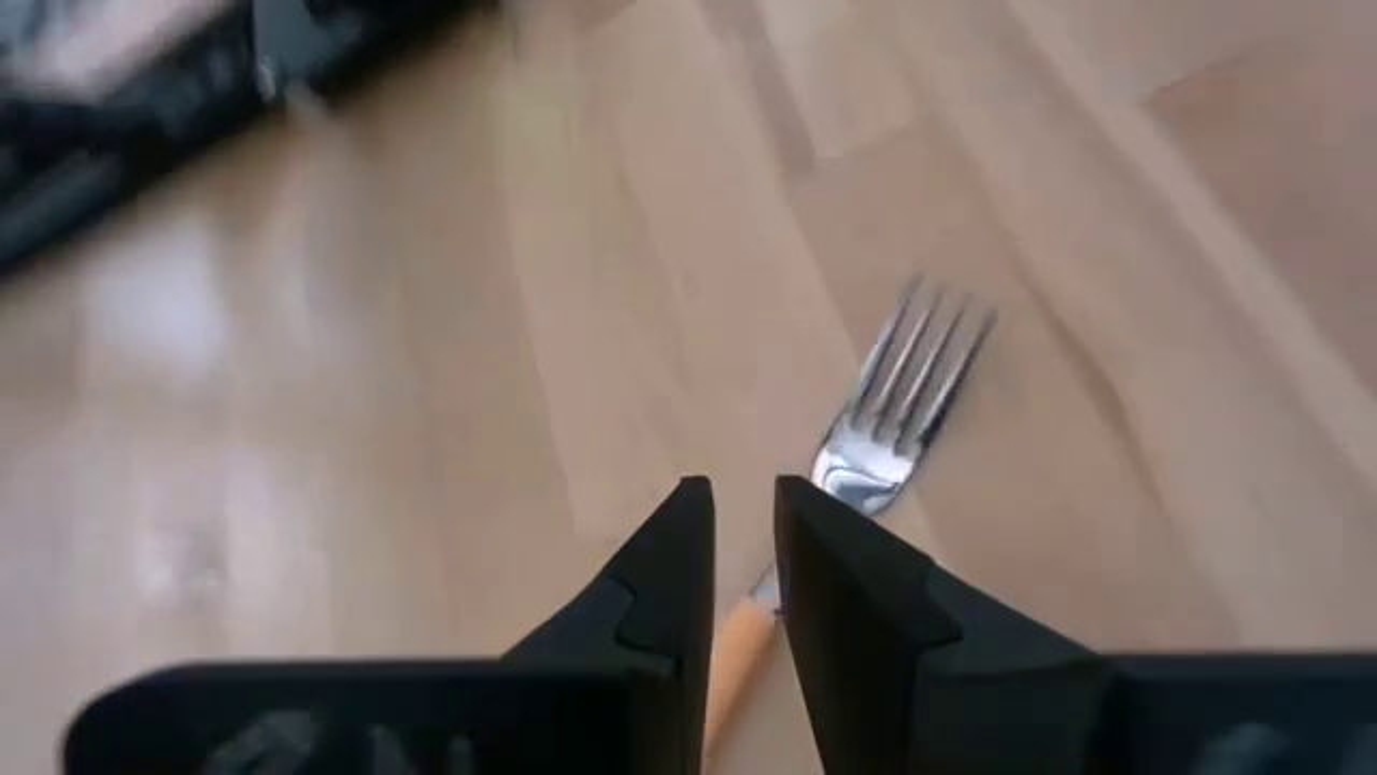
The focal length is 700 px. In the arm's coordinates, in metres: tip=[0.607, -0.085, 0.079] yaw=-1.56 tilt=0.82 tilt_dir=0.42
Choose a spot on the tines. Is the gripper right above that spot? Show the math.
Tines: at (904, 399)
Going straight down, the gripper lands at: (851, 562)
Gap right in the image ≈ 0.018 m
Gap up in the image ≈ 0.042 m
Image right, in the arm's axes = (cos(yaw), sin(yaw)) = (cos(-1.56), sin(-1.56)) = (0.011, -1.000)
Image up, in the arm's axes = (-sin(yaw), cos(yaw)) = (1.000, 0.011)
Move = gap right * image right + gap up * image up = 0.018 * (0.011, -1.000) + 0.042 * (1.000, 0.011) = (0.042, -0.018) m
Target = tip + move = (0.607, -0.085) + (0.042, -0.018) = (0.649, -0.103) m
Distance to move = sqrt(0.042^2 + (-0.018)^2) = 0.046 m
Lined up (within 0.02 m)? 0.046 >= 0.02, so no
